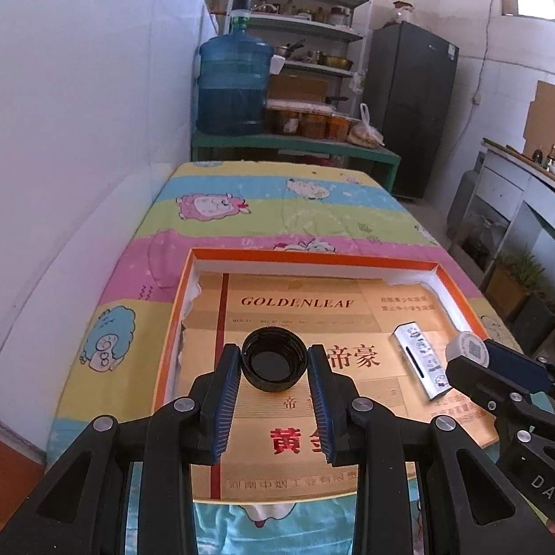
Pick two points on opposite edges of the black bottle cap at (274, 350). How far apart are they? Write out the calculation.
Real size ≈ 3.1 cm
Edges: (274, 326), (274, 391)
Size in the image = 391 - 326 = 65 px
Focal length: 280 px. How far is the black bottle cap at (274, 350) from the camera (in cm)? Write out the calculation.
Distance from the camera = focal length × real size / size in the image = 280 × 3.1 / 65 = 13.4 cm
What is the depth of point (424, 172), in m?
1.95
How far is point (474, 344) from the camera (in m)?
0.13
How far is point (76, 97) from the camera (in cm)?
15.7
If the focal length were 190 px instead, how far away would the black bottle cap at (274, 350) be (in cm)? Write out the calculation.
Distance from the camera = focal length × real size / size in the image = 190 × 3.1 / 65 = 9.1 cm
